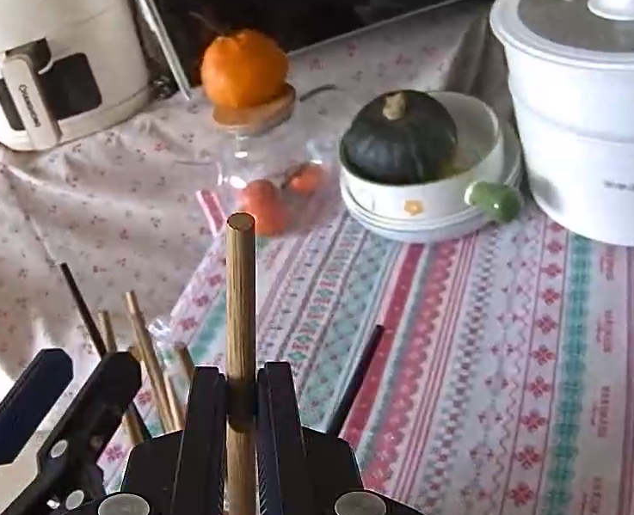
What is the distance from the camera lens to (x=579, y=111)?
1.417ft

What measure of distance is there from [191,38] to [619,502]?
23.96 inches

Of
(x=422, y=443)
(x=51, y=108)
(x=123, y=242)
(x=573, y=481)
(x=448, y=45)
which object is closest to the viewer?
(x=573, y=481)

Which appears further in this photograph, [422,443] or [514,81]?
[514,81]

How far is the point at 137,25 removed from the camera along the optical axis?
2.470ft

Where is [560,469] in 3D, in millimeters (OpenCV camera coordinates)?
(165, 142, 382)

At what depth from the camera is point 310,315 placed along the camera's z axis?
55.5 cm

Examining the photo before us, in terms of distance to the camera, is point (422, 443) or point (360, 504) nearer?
point (360, 504)

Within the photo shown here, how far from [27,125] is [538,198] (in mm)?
567

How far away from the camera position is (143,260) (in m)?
0.868

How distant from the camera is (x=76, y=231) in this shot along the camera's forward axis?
816 mm

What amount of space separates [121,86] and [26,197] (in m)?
0.199

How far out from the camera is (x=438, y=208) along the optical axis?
0.538m

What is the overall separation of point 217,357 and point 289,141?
23.1cm

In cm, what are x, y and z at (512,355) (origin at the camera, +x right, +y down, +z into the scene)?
(15.1, 7.6, 46.3)

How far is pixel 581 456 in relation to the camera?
383 mm

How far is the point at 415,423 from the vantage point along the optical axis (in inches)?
17.42
